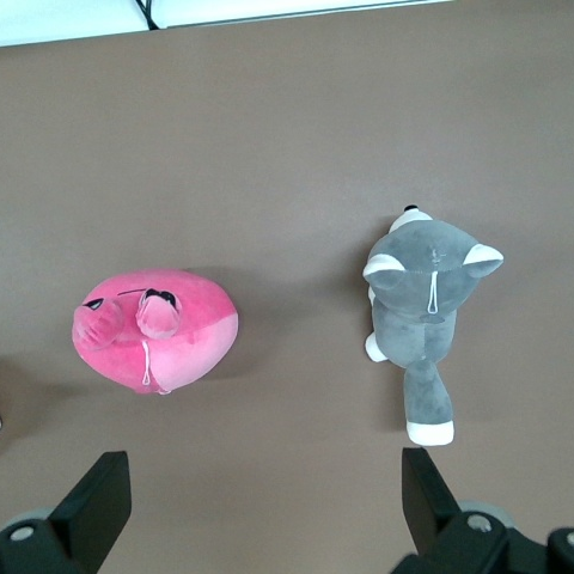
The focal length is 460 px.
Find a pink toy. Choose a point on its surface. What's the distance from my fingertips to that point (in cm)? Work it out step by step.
Where the fingertips would meet: pixel (266, 457), depth ≈ 16.4 cm
Pink toy: pixel (154, 329), depth ≈ 43.8 cm
Forward = object depth − fingertip depth = 43.8 − 16.4 = 27.4 cm
Right of the fingertips ≈ -12.4 cm
Down from the fingertips ≈ -2.1 cm
Straight-line distance = √(forward² + right² + down²) = √(27.4² + (-12.4)² + (-2.1)²) = 30.1 cm
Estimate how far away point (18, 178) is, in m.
0.62
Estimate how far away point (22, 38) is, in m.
0.60
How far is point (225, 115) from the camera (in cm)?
60.8
